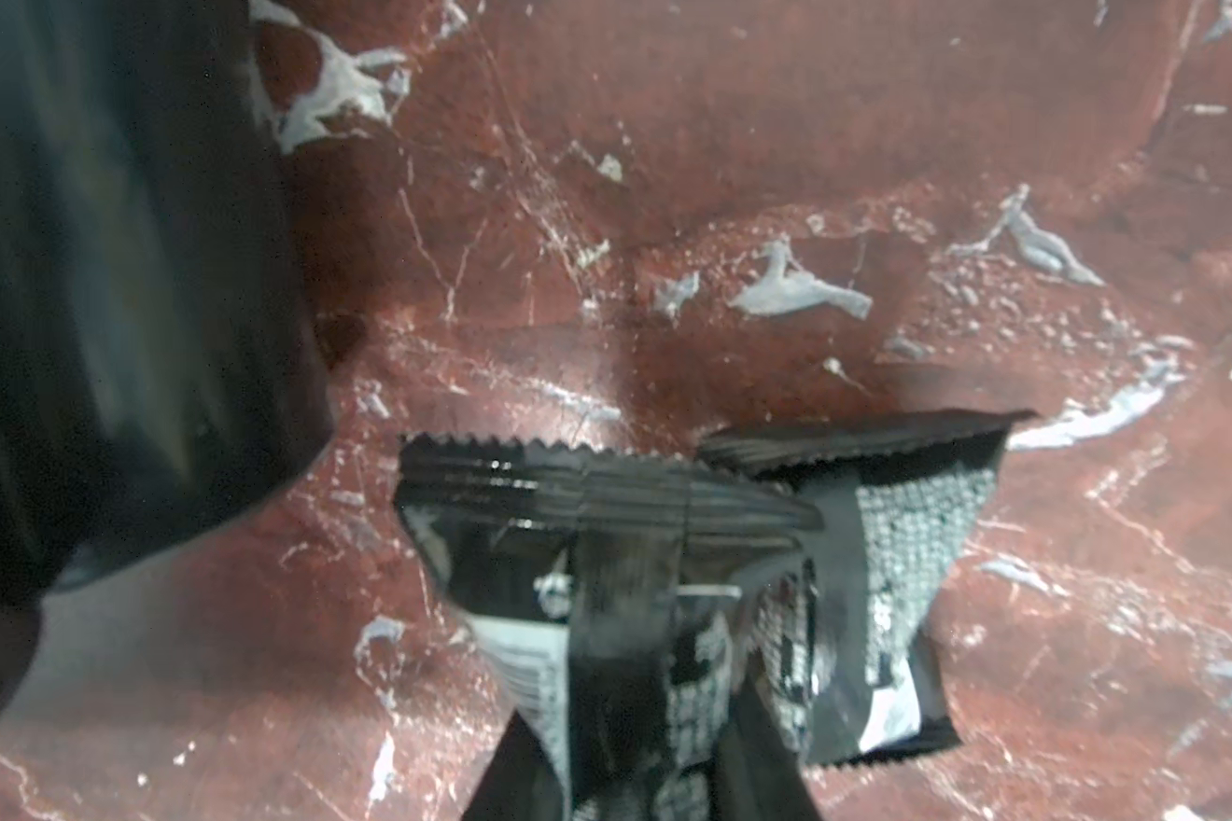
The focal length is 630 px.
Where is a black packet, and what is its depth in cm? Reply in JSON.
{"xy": [896, 479], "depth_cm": 10.2}
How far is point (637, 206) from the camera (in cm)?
12.1
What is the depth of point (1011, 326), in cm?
12.0
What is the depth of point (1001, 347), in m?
0.12
